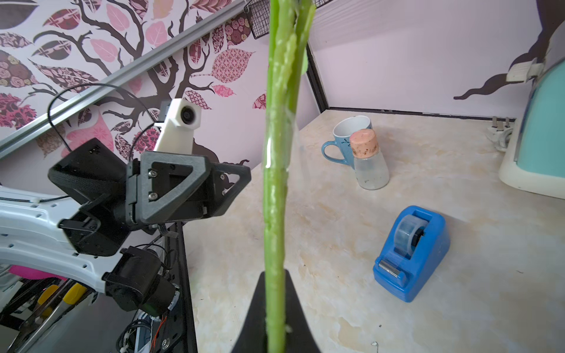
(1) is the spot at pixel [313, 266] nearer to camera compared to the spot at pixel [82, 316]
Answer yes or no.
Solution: Yes.
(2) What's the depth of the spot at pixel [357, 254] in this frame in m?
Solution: Approximately 0.342 meters.
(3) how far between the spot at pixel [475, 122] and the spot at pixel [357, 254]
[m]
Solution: It comes to 0.387 meters.
